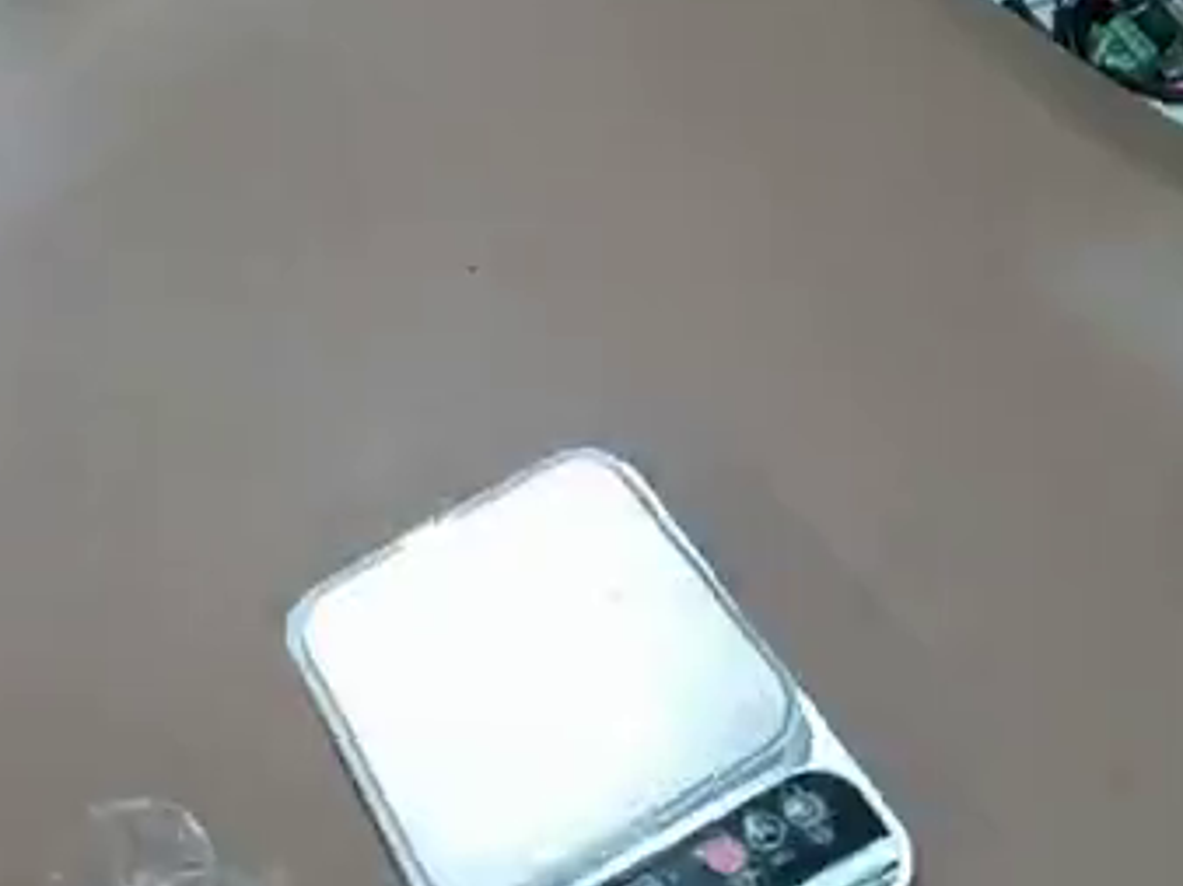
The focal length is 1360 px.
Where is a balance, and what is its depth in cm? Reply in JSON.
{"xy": [617, 803], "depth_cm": 43.8}
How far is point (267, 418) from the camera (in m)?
0.622
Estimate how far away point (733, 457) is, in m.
0.548
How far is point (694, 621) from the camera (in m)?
0.469
